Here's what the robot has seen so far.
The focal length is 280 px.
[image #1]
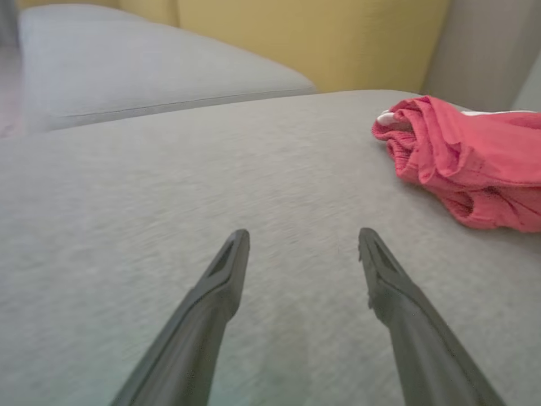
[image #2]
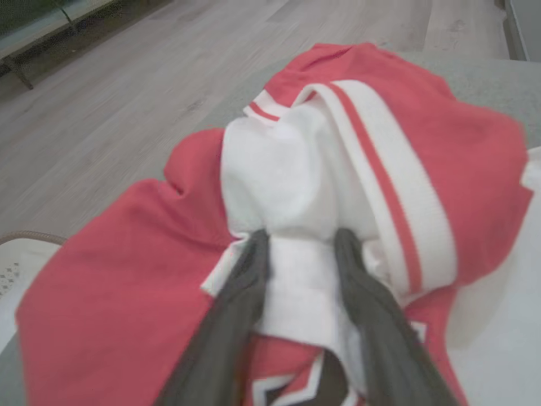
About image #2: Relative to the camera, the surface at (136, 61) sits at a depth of 126 centimeters.
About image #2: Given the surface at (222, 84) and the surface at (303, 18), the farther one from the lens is the surface at (303, 18).
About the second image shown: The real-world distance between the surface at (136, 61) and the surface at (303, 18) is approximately 78 centimeters.
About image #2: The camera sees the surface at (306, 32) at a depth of 120 centimeters.
